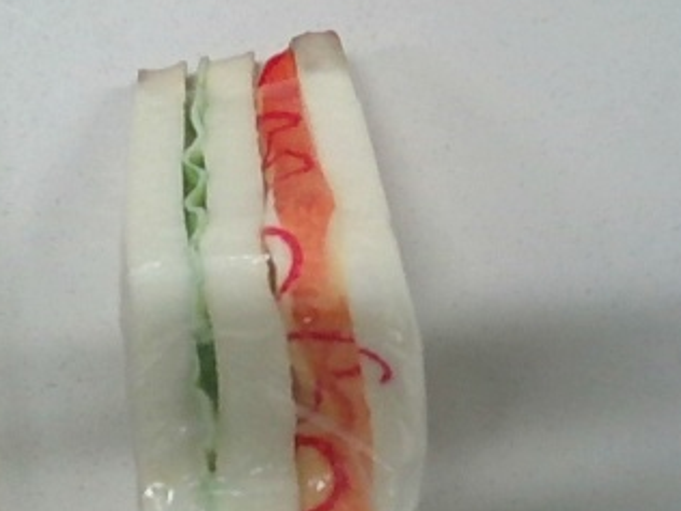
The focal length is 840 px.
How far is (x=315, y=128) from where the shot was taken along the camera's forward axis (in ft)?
0.59

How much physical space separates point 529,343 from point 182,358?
0.10 m

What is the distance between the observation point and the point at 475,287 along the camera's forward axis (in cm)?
21.2

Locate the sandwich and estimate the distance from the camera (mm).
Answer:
[270, 376], 143 mm

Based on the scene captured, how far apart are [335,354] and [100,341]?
0.08m

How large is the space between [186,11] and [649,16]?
0.11 meters

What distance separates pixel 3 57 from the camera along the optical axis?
0.655ft

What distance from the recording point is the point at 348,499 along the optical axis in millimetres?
134

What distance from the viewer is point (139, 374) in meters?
0.14

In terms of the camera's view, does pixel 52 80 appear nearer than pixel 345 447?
No

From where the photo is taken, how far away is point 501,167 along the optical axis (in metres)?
0.21

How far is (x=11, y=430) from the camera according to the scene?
20.4cm

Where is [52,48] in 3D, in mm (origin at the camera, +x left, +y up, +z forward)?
(68, 48, 201)

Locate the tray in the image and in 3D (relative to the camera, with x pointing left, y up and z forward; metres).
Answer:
[679, 117], at (-0.086, 0.035, 0.214)

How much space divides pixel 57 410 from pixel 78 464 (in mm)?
15

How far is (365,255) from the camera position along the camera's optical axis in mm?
157

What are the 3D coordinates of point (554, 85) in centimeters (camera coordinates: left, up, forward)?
(-5.3, 4.2, 21.1)

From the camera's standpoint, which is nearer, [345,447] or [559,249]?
[345,447]

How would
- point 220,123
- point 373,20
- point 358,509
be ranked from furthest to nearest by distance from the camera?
point 373,20 > point 220,123 > point 358,509
